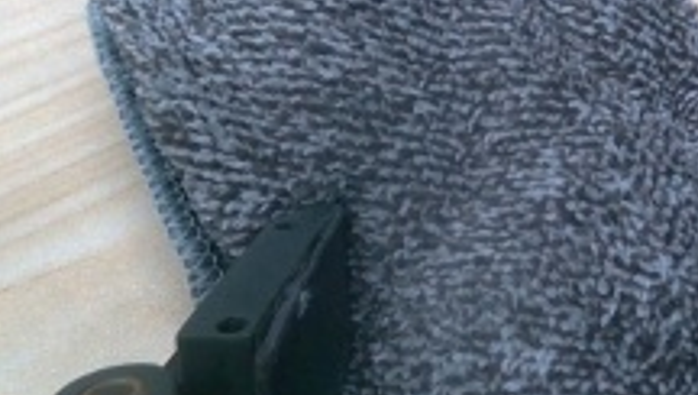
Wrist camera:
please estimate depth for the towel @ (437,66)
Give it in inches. 3.9 in from the camera.
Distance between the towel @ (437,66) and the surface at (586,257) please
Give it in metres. 0.034 m
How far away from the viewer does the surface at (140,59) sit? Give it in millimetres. 106 mm, roughly.
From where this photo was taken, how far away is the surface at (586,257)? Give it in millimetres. The depth is 88 mm.
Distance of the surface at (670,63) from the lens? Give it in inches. Maybe 4.0 in.
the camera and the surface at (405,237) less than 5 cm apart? no
